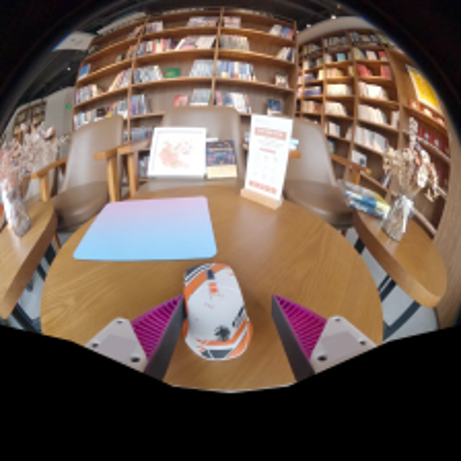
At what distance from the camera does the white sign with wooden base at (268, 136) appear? Approximately 14.1 inches.
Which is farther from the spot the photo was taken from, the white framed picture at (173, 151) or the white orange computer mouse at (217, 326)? The white framed picture.
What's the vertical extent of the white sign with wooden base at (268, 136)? Its top is 7.8 inches up.
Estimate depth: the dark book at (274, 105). Estimated at 63.2 inches.
